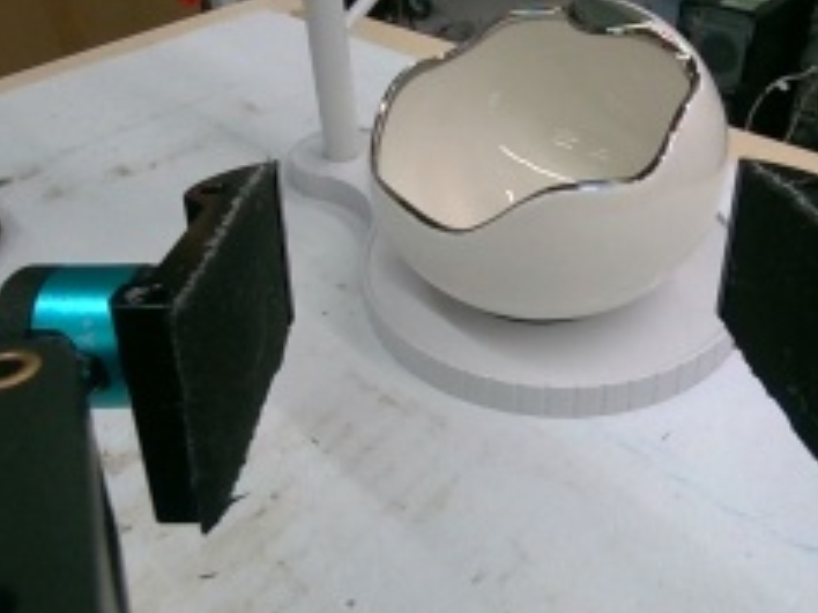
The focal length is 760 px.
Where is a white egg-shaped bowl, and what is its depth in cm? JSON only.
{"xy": [552, 133], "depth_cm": 32.6}
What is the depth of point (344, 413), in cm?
27.9
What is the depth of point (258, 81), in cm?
54.4
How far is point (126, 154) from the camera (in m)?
0.46
